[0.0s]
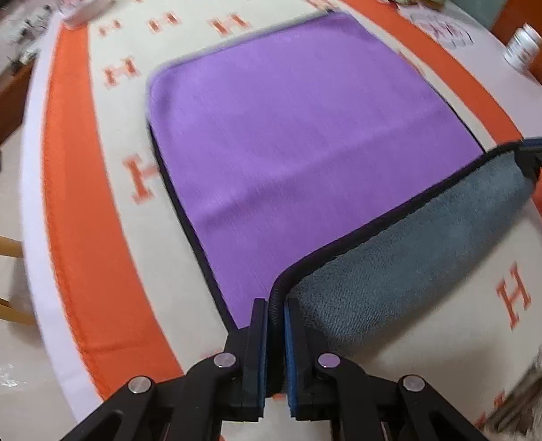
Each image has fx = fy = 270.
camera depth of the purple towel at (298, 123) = 22.1 cm
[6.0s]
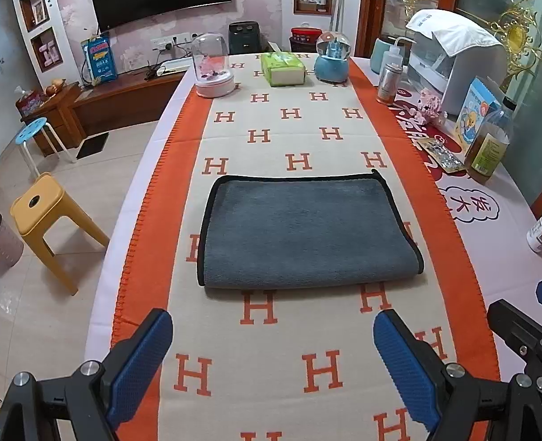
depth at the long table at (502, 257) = 35.6 cm
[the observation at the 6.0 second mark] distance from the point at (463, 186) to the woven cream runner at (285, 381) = 49.5 cm
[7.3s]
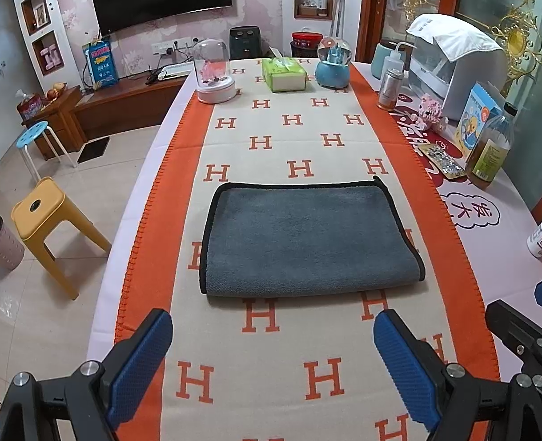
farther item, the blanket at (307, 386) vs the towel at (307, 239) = The towel
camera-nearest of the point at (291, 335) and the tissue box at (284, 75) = The point at (291, 335)
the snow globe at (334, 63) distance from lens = 66.3 cm
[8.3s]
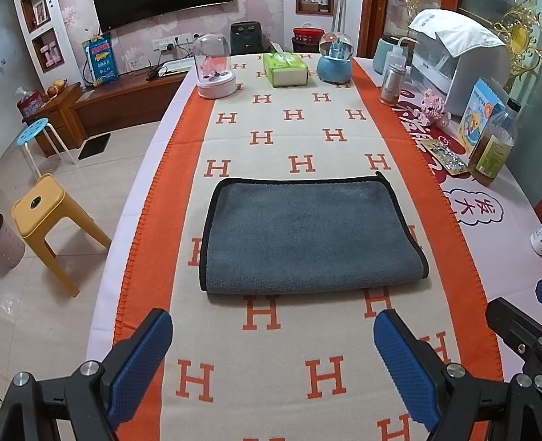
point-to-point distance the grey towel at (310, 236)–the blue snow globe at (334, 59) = 56.0 cm
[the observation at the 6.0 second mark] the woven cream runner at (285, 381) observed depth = 26.8 cm
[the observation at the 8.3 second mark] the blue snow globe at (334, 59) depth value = 65.1 cm
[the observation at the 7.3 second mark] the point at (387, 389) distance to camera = 25.6 cm
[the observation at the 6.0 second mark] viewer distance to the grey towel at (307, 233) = 37.6 cm
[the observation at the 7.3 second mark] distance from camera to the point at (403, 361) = 8.0 cm
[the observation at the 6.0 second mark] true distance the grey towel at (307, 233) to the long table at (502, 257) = 36.7 cm
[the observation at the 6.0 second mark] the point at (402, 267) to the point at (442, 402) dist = 29.6 cm
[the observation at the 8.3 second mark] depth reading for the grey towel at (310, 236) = 37.1 cm
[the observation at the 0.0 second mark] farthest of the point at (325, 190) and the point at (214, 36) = The point at (214, 36)
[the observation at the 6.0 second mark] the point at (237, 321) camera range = 31.4 cm
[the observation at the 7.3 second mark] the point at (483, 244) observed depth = 38.0 cm
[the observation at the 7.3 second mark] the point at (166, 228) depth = 41.0 cm
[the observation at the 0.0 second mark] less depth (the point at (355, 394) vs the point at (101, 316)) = The point at (355, 394)
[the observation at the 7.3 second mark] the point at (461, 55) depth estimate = 45.4 cm
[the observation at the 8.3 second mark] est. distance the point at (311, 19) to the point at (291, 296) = 209.8 cm
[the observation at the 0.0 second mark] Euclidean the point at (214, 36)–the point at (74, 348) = 36.2 cm
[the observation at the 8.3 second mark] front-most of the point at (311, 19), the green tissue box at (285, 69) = The green tissue box at (285, 69)
